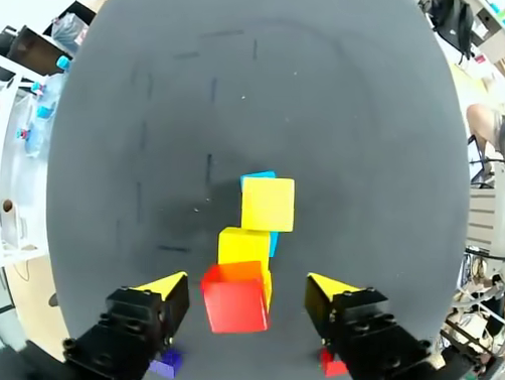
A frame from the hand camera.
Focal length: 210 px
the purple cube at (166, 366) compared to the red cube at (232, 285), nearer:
the red cube
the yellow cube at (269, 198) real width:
30 mm
